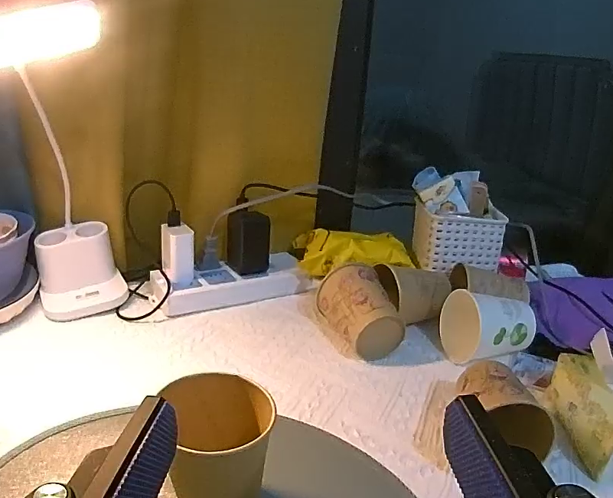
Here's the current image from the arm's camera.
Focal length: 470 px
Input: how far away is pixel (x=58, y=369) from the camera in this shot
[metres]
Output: Somewhere near 0.379 metres.
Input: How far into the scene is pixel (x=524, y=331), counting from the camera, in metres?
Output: 0.430 metres or so.
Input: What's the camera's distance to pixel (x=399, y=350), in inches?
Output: It's about 18.2 inches away.
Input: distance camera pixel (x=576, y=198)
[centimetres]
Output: Somewhere near 92.7 centimetres.
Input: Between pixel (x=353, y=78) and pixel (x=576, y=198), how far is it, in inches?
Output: About 25.4 inches apart.
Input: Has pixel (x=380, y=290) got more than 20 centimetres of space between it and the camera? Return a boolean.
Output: true
